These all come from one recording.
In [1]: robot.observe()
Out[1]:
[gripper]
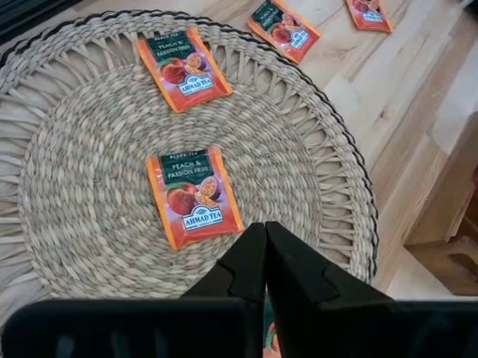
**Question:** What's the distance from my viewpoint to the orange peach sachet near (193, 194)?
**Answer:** 26.1 centimetres.

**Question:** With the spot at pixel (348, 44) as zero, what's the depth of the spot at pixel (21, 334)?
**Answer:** -36.3 centimetres.

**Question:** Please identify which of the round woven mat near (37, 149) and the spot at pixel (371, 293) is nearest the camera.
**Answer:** The spot at pixel (371, 293).

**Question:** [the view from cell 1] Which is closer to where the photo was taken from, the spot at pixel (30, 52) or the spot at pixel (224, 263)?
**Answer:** The spot at pixel (224, 263).

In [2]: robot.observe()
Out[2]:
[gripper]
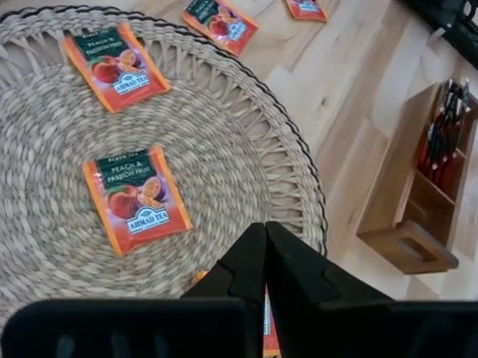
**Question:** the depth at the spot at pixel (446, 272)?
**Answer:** 38.5 centimetres.

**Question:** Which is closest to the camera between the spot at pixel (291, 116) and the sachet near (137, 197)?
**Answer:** The sachet near (137, 197).

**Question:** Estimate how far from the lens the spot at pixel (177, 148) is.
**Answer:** 29.2 centimetres.

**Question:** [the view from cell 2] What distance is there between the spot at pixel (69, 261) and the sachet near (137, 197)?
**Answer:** 6.7 centimetres.

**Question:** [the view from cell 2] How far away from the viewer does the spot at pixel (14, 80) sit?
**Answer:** 25.4 centimetres.

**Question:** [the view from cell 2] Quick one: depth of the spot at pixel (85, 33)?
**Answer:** 28.9 centimetres.

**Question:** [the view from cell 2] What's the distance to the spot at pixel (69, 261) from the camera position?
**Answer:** 22.9 centimetres.

